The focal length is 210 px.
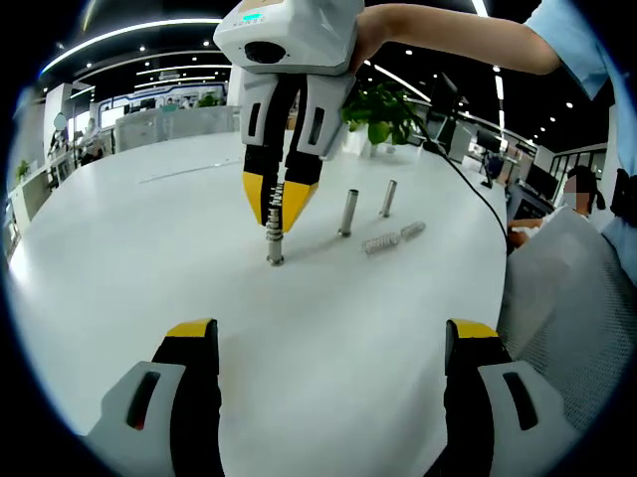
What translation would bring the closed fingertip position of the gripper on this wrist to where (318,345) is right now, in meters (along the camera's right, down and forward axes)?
(-0.010, 0.022, 0.019)

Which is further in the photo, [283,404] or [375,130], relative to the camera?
[375,130]

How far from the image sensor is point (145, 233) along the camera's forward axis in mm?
195

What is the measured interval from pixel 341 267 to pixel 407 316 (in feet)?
0.27

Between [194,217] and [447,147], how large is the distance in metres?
2.06

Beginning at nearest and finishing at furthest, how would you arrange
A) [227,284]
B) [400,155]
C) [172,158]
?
[227,284]
[172,158]
[400,155]

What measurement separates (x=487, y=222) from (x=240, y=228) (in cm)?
53.5

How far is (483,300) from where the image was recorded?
0.19 metres

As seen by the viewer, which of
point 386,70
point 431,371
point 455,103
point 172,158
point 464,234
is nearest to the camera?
point 431,371

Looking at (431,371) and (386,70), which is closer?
(431,371)

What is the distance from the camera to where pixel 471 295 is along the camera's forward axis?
0.19m

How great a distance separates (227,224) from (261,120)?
0.491ft

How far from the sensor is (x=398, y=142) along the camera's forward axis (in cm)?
70.7

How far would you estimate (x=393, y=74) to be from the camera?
446.3 cm

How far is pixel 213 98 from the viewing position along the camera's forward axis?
235.5cm

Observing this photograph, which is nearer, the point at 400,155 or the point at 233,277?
the point at 233,277

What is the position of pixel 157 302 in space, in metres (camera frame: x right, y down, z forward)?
(-0.144, 0.060, 0.128)

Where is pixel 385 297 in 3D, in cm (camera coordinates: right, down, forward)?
(5.4, 6.1, 18.2)

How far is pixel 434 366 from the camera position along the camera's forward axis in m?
0.12

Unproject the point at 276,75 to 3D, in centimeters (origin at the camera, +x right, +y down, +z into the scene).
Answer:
(-3.7, -11.4, 11.8)

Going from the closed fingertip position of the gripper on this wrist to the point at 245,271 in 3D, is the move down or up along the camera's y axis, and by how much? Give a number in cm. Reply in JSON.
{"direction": "up", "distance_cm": 2.1}

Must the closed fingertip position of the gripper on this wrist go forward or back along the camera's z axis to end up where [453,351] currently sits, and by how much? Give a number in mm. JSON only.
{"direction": "back", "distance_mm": 39}

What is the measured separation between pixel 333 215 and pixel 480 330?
0.807 feet

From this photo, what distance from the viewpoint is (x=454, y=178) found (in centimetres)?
79.6

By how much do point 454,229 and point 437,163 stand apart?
0.95 meters

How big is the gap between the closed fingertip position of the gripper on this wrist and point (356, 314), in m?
0.05

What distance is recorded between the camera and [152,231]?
0.20m
